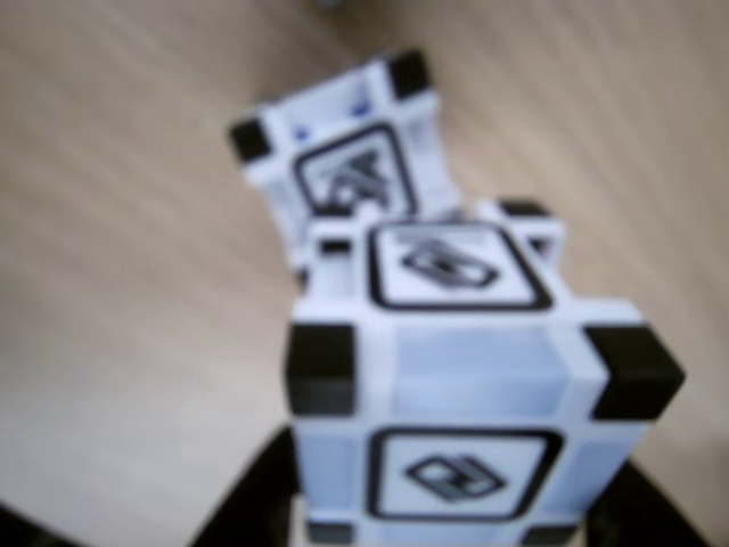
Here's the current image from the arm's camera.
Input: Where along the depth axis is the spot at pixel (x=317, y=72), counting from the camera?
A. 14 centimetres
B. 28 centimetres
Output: A
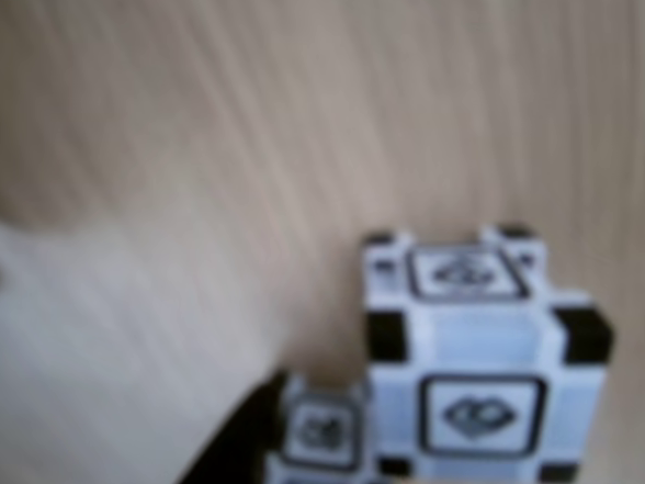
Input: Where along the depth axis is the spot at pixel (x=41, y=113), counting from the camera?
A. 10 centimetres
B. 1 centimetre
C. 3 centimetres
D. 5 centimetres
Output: A
